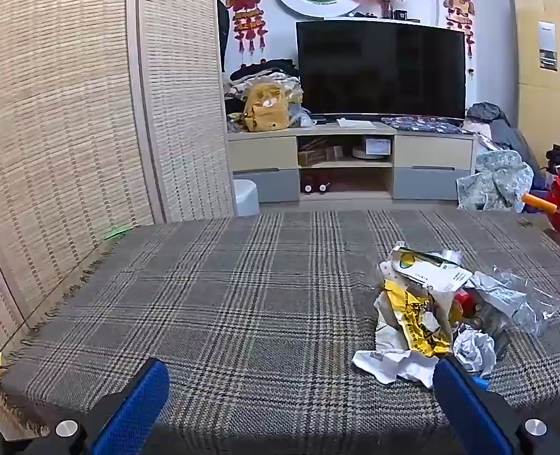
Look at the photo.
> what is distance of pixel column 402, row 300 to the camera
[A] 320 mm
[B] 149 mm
A
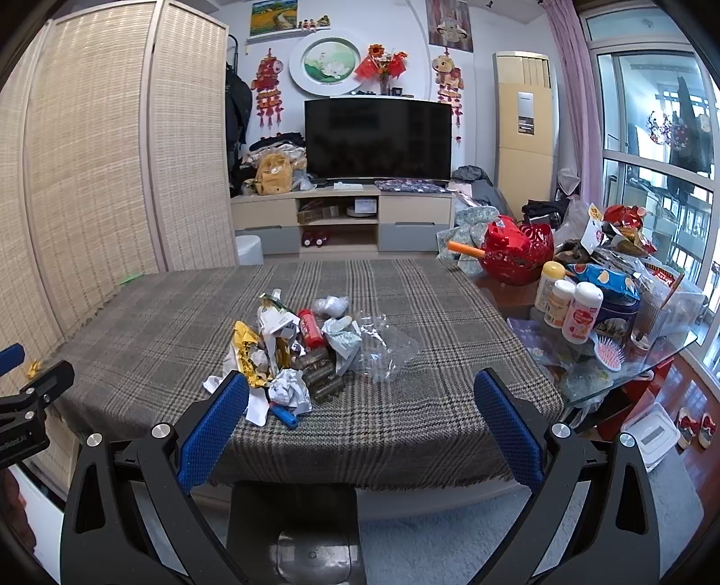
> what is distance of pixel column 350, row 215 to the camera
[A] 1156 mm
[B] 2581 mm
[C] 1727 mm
C
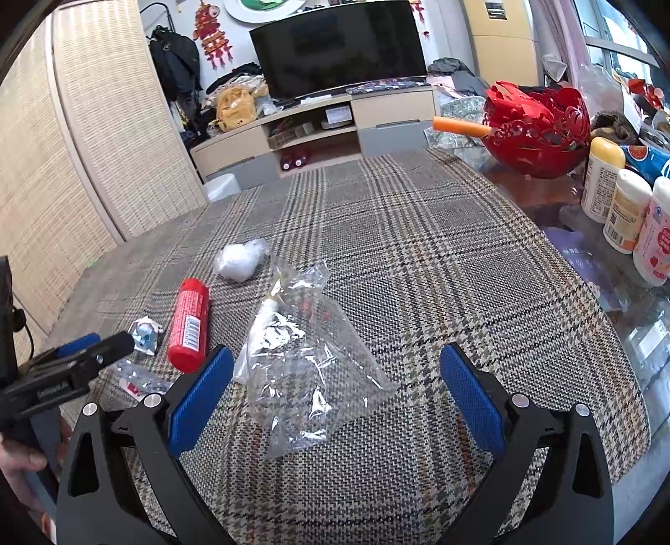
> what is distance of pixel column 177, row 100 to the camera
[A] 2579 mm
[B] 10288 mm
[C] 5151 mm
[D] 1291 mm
D
